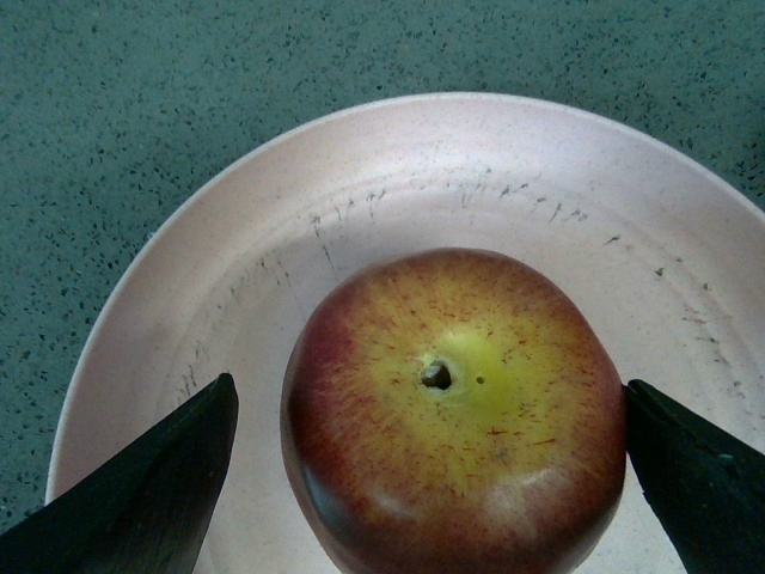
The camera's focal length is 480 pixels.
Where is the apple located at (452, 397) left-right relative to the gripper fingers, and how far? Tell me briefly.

Just about 0.003 meters to the right.

